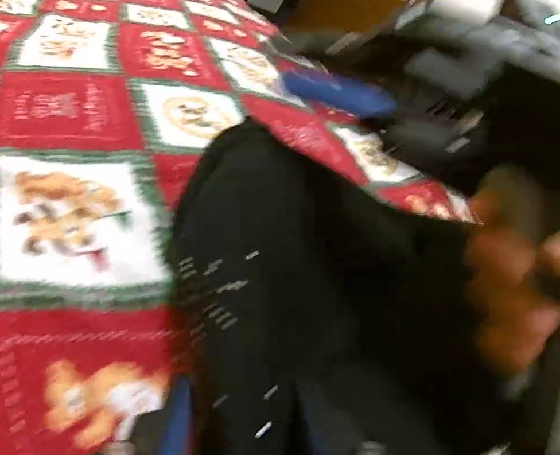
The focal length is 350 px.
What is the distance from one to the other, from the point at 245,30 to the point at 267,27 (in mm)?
126

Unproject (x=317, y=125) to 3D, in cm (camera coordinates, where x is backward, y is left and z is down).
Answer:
(-32.2, -3.6, -9.7)

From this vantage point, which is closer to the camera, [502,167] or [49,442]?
[49,442]

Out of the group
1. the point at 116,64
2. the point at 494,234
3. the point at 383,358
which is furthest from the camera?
the point at 116,64

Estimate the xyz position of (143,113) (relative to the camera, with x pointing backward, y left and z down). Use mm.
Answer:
(-206, 84, -76)

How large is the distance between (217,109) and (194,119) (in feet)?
0.093

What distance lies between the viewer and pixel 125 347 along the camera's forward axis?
0.365 ft

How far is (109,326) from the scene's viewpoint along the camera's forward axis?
0.113 metres

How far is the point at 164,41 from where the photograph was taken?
1.009 ft

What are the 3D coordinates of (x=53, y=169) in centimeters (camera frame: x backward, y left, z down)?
(-14.4, 10.7, -3.3)

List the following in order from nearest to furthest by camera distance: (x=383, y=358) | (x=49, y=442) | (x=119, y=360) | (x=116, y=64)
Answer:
(x=49, y=442)
(x=119, y=360)
(x=383, y=358)
(x=116, y=64)

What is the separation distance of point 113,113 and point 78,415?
175 millimetres

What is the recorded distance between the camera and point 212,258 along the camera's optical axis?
116 millimetres

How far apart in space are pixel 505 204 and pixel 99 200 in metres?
0.174

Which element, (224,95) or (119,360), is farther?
(224,95)

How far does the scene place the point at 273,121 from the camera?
0.913ft

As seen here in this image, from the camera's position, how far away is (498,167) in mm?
124

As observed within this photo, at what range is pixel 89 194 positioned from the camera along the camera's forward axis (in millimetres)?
145

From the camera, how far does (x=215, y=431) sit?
0.304ft

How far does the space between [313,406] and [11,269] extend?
0.118 m

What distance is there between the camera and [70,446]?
0.079m

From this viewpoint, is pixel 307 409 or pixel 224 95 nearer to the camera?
pixel 307 409

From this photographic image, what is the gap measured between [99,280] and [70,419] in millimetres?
55
